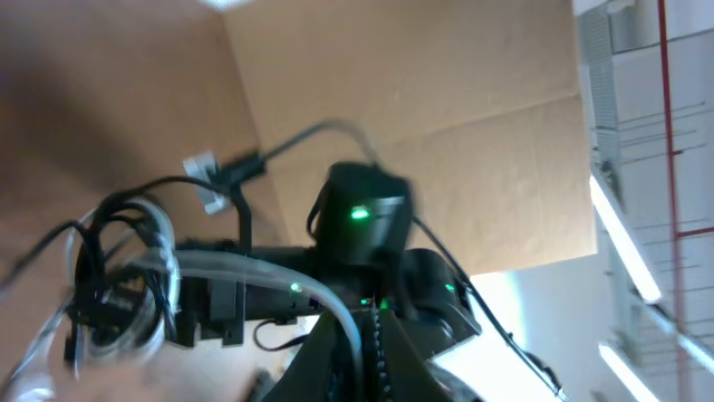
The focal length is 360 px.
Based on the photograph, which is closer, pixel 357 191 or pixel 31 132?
pixel 357 191

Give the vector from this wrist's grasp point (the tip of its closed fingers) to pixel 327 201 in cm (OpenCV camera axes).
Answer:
(-2.1, -3.4, 15.5)

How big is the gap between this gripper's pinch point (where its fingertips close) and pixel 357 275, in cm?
18.6

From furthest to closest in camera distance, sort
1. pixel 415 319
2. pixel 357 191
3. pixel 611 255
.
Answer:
1. pixel 611 255
2. pixel 415 319
3. pixel 357 191

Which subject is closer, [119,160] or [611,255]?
[119,160]

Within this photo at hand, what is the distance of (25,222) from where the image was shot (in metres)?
0.34

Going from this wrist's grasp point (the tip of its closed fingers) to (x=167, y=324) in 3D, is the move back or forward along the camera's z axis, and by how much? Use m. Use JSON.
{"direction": "forward", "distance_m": 0.125}

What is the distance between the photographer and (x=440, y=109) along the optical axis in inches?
34.00

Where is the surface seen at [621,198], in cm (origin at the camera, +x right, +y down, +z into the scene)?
(202.2, -2.5, 276.8)

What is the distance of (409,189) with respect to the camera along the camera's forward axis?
0.26 meters

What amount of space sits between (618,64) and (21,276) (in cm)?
326.2

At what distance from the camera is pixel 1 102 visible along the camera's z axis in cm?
33.8

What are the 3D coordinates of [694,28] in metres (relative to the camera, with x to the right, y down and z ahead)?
(2.261, -1.168, 2.432)

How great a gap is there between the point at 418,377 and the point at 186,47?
2.531ft

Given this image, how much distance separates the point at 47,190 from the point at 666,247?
143.66 inches

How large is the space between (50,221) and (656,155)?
341.4 cm

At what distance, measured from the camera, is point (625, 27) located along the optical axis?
8.329ft

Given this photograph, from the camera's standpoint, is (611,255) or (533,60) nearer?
(533,60)

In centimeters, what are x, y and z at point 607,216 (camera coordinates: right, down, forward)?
(198.2, 11.7, 287.4)

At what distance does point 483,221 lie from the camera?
3.028 ft

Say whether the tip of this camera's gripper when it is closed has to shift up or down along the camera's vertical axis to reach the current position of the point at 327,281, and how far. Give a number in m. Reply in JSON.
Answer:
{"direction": "down", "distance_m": 0.027}

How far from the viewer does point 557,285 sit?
127.85 inches

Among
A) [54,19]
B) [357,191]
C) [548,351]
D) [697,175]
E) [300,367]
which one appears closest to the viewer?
[300,367]

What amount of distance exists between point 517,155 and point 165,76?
75.7 centimetres

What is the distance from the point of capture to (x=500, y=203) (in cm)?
90.5

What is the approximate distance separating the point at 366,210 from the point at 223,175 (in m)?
0.11

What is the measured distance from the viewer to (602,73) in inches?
105.52
